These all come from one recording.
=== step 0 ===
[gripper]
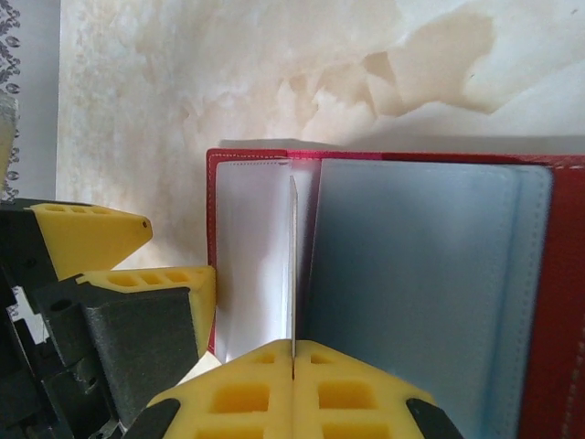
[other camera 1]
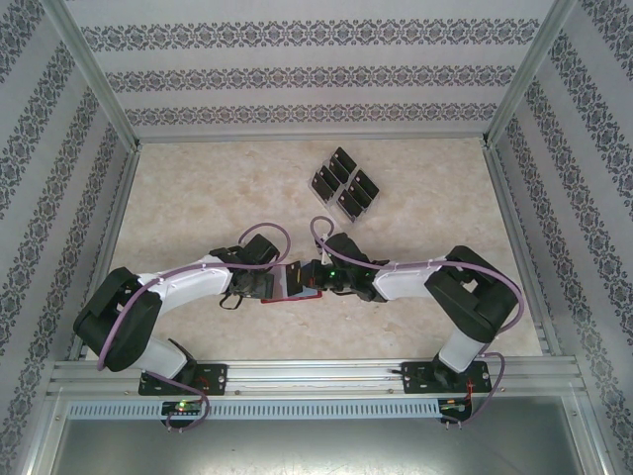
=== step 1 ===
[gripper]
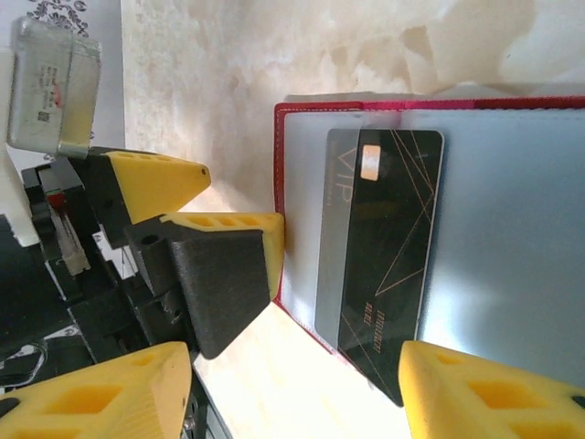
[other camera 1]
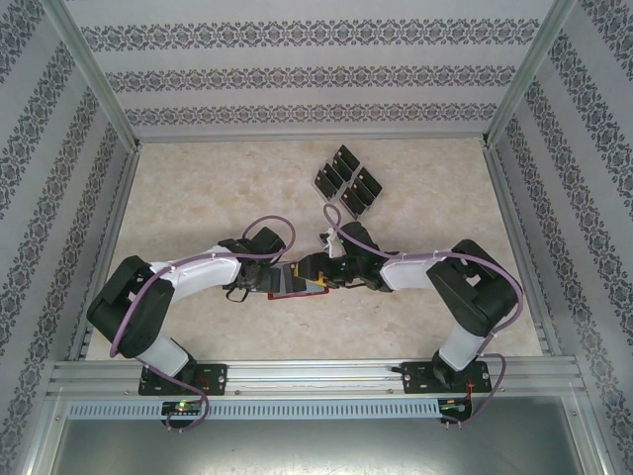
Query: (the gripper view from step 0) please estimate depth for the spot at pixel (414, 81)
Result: 0.105 m
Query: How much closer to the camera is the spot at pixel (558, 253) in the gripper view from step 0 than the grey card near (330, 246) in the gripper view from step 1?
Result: 0.072 m
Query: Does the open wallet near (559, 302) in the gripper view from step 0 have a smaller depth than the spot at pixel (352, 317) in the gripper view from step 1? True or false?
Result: true
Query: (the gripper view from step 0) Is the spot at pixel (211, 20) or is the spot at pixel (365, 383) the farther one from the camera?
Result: the spot at pixel (211, 20)
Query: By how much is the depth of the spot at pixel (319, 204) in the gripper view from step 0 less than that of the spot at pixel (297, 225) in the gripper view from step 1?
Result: 0.050 m
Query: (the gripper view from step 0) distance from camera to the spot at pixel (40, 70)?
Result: 0.492 m
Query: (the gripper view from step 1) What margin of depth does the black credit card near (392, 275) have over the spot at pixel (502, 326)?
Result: 0.027 m
